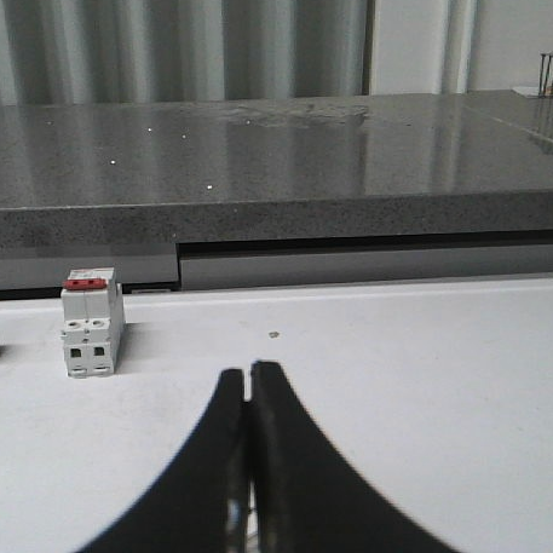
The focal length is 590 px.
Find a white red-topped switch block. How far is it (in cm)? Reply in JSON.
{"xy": [93, 307], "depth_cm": 45.6}
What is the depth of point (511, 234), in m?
0.61
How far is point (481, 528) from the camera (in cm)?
32.5
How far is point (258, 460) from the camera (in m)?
0.09
